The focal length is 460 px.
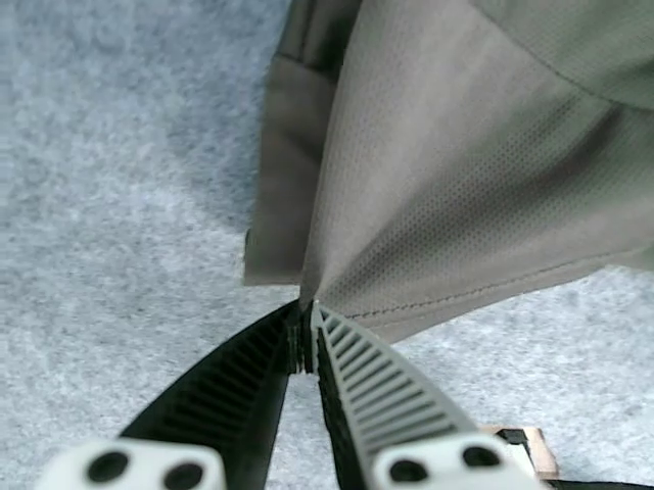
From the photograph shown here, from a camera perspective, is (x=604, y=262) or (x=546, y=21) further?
(x=604, y=262)

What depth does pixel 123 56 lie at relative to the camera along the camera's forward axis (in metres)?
0.14

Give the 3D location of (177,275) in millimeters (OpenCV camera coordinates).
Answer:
(-60, 12, 185)

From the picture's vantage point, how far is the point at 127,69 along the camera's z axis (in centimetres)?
14.0

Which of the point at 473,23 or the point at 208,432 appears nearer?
the point at 208,432

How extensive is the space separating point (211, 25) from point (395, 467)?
0.12m

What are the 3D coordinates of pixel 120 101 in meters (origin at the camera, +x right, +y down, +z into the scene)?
(-0.065, -0.046, 0.146)

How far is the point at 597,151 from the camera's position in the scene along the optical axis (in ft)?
0.54

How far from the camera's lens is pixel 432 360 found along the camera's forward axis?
224 millimetres

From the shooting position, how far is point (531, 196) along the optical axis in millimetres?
168

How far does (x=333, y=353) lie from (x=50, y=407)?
189 millimetres

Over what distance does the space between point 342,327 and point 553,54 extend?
0.11 meters

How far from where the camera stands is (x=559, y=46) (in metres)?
0.15

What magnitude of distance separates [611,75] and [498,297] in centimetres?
9.2

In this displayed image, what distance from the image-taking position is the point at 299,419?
0.785 feet

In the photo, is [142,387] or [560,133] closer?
[560,133]

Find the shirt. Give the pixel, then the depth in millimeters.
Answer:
[460, 184], 167 millimeters

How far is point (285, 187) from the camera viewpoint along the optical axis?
16.5 cm
